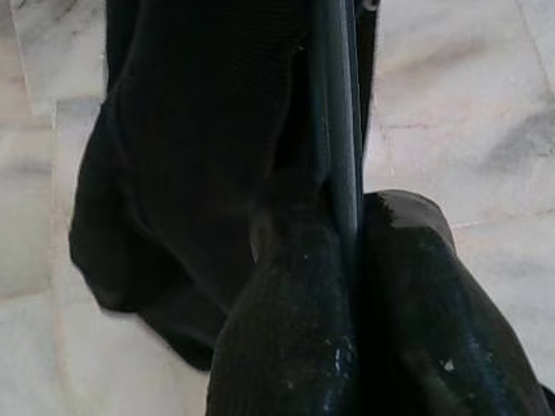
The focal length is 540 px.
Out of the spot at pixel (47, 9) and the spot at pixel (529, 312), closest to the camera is the spot at pixel (529, 312).
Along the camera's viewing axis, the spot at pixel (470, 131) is 91.4 cm out.
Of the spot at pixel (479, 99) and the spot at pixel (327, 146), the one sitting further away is the spot at pixel (479, 99).
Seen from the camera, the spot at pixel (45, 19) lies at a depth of 101.4 cm.
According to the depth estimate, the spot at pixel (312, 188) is 8.0 cm from the camera.
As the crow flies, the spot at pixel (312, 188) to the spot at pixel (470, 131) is 90.8 cm.
